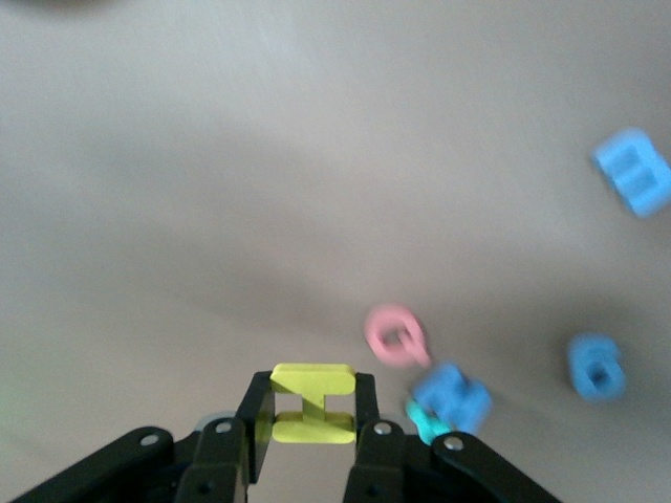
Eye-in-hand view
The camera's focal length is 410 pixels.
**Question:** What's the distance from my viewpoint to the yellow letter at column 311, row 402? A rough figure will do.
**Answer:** 152 millimeters

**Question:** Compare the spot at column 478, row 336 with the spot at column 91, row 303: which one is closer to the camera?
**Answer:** the spot at column 478, row 336

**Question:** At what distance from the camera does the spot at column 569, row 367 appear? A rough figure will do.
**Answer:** 234 millimeters

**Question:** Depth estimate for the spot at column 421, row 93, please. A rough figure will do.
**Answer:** 218 millimeters

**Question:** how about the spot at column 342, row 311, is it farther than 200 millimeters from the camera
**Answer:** yes

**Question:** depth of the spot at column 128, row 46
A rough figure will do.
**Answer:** 238 millimeters

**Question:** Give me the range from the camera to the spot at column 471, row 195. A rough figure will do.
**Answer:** 225 millimeters

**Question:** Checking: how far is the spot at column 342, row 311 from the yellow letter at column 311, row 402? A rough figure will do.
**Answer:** 101 millimeters

